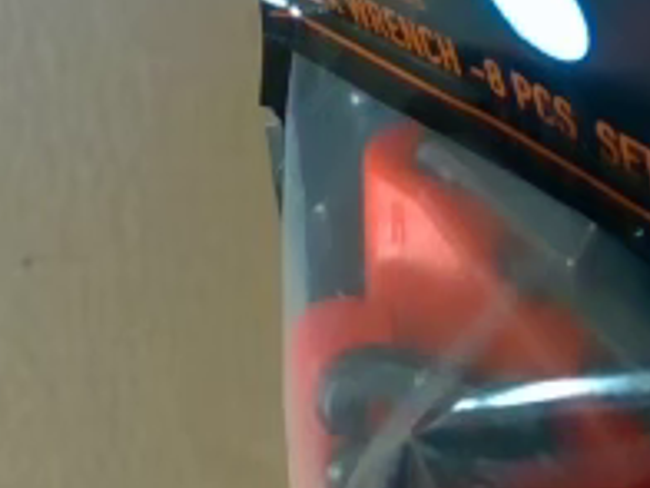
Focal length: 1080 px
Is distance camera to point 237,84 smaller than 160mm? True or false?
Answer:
False
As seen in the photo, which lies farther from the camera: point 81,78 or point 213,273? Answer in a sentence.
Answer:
It would be point 213,273.
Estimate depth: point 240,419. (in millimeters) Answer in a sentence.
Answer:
It's about 310mm away.
